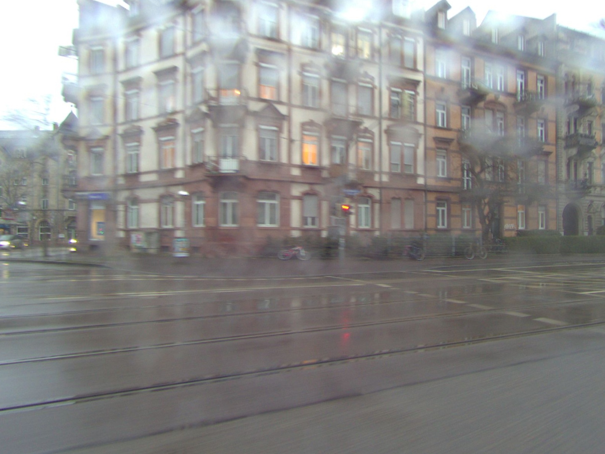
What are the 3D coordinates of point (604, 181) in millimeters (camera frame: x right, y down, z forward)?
(29051, -4232, 37680)

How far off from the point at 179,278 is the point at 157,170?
30.6ft

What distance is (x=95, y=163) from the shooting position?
101 feet

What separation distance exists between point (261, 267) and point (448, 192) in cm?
1818

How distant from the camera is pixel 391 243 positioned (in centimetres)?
2124

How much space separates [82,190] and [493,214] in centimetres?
3208

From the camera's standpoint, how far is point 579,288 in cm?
1060

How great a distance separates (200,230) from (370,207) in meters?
11.3

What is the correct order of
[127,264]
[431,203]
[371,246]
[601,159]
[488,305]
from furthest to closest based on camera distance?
[601,159] > [431,203] > [371,246] > [127,264] > [488,305]

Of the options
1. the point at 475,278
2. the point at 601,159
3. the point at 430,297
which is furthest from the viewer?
the point at 601,159

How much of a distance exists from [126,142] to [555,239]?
98.2ft

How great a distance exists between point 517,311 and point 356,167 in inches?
712

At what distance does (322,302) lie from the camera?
77.9 feet

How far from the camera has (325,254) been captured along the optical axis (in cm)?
2074

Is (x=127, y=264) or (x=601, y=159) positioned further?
(x=601, y=159)

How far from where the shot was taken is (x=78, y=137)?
2670cm

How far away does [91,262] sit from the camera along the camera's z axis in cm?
1850

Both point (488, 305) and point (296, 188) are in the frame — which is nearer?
point (488, 305)

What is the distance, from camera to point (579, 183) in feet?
111

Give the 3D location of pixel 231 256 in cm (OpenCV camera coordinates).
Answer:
(-408, 162, 2129)

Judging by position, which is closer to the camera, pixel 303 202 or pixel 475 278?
pixel 475 278

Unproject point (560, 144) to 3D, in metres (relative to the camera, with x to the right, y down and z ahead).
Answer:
(22.80, -7.01, 34.38)

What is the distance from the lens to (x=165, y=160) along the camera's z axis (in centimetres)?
2476
